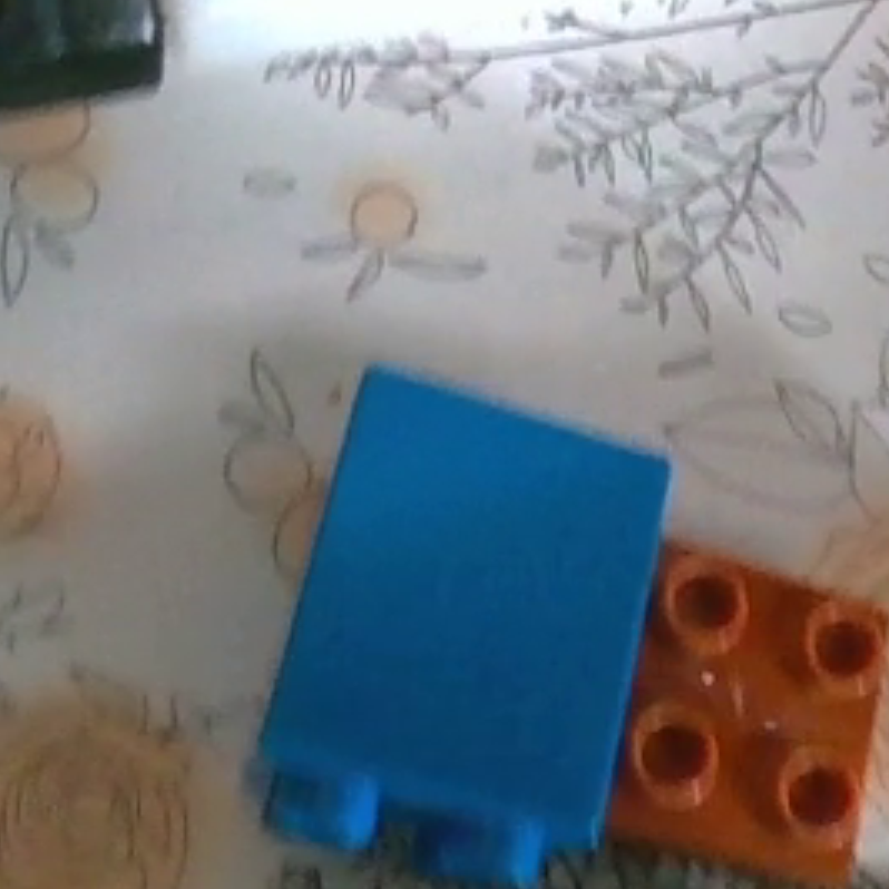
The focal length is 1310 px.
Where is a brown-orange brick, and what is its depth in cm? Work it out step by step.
Position in the image: (746, 716)
Edge pixels: (726, 867), (785, 575)
Apparent span = √((785 - 726)² + (867 - 575)²) = 298 px
Physical span ≈ 3.1 cm
Depth = focal length × physical span / apparent span = 1310 × 3.1 / 298 = 13.6 cm
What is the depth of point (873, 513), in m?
0.169
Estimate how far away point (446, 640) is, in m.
0.119
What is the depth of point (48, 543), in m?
0.143
